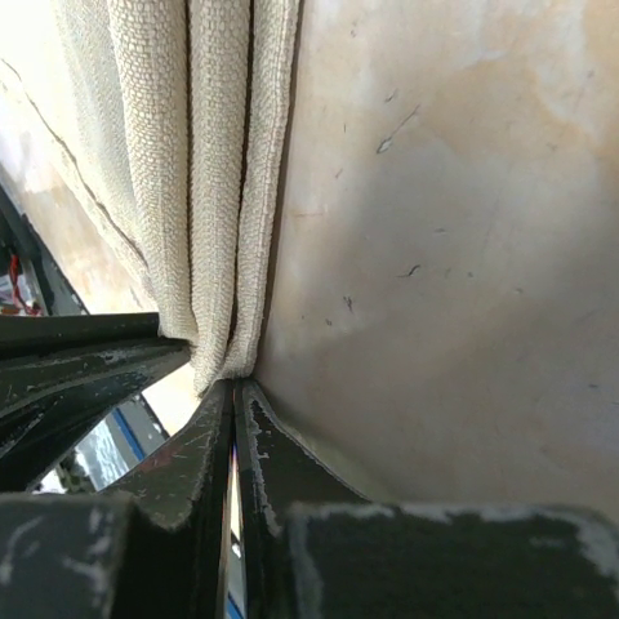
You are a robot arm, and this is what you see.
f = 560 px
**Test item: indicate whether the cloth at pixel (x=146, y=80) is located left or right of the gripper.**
Should be left.

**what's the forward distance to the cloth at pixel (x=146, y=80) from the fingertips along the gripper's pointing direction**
0.9 centimetres or so.

